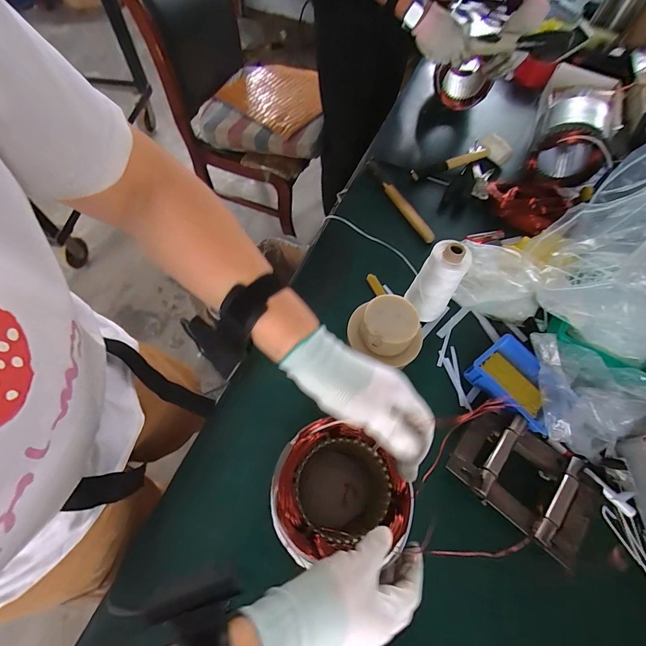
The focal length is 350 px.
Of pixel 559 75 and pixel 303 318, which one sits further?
pixel 559 75

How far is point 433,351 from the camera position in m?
0.646

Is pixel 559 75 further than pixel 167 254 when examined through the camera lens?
Yes

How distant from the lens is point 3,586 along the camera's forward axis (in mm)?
316

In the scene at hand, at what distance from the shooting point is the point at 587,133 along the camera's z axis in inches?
28.28

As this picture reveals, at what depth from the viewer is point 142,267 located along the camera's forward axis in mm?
1650

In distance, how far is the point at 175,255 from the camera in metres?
0.314

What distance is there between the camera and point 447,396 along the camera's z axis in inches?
24.19

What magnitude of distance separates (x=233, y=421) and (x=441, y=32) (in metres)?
0.925

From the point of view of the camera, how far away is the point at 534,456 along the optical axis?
0.544 meters

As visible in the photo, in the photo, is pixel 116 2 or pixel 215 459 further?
pixel 116 2

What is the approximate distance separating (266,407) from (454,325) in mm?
389

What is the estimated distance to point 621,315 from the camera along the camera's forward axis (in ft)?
1.585

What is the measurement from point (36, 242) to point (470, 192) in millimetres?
849

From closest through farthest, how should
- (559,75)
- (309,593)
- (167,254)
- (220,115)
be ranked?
(309,593)
(167,254)
(559,75)
(220,115)

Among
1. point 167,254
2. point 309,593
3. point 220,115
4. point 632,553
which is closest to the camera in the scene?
point 309,593

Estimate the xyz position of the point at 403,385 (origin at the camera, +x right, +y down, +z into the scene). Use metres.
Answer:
(0.075, 0.059, 0.325)

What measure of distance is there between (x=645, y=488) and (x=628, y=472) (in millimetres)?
26

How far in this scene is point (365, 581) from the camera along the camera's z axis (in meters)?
0.286

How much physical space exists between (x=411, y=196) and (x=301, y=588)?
2.638ft

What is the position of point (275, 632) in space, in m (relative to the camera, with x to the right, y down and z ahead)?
(-0.034, 0.222, 0.250)

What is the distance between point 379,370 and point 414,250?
483mm

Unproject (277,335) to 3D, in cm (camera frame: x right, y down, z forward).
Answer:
(-3.9, 1.1, 30.4)
